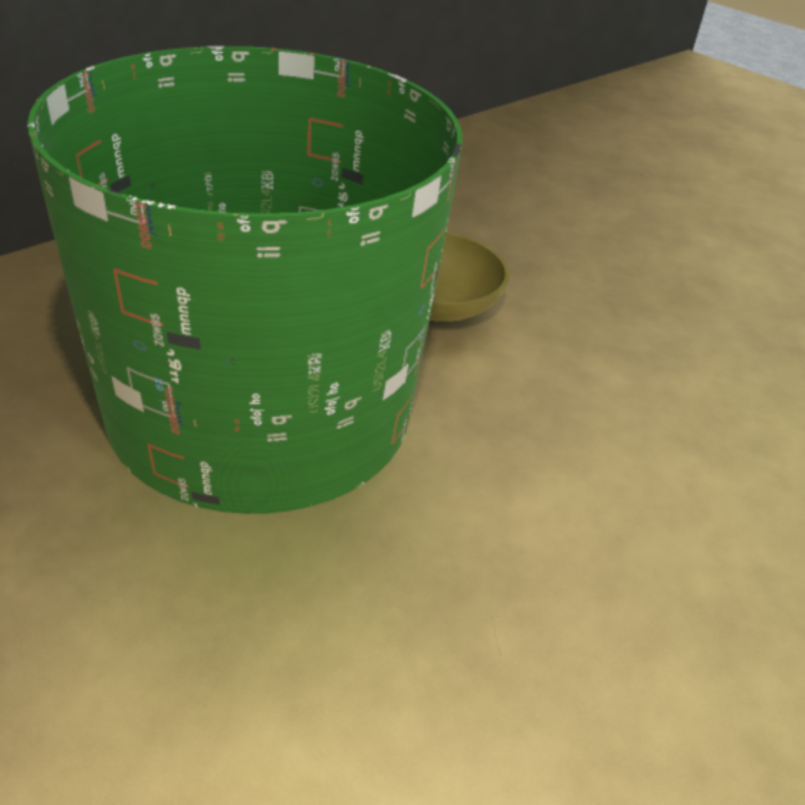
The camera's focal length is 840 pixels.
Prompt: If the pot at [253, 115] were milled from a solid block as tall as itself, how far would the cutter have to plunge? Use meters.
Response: 0.168

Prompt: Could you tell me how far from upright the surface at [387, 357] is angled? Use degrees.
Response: 3

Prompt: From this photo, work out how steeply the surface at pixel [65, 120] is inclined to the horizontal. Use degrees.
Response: 88

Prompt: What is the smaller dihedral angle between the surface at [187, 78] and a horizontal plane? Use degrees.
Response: 88

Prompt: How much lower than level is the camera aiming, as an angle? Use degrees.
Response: 40

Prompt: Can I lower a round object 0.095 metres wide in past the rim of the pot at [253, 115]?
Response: yes

